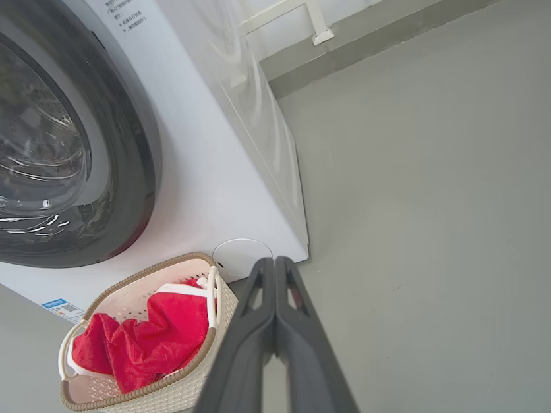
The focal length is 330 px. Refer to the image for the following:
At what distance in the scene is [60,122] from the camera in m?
0.39

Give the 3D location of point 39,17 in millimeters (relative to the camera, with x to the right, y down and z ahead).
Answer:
(-199, -160, 264)

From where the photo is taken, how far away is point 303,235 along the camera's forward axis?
536mm

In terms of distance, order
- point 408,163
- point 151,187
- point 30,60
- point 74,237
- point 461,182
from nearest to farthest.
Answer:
point 30,60, point 151,187, point 74,237, point 461,182, point 408,163

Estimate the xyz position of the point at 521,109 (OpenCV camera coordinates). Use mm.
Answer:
(443, -174, 588)

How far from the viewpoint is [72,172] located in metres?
0.44

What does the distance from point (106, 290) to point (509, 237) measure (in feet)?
2.08

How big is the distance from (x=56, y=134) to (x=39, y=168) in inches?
2.97

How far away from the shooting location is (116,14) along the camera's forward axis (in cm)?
30.1

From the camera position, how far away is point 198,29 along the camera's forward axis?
37.9 centimetres

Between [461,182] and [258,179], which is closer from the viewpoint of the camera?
[258,179]

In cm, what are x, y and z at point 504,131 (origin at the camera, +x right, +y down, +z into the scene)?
(40.0, -13.1, 57.1)

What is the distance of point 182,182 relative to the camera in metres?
0.43

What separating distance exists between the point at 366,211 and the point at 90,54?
0.47 metres

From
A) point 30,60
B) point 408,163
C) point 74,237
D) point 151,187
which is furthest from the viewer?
point 408,163

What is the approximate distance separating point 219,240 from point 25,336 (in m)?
0.68

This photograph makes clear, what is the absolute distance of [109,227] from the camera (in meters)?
0.43

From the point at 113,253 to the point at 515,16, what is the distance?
1071mm

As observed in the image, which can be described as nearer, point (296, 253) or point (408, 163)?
point (296, 253)

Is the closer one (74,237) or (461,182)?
(74,237)

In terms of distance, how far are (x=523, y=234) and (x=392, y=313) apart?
0.20 meters

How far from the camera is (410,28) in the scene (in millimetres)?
938

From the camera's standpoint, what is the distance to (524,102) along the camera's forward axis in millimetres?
598
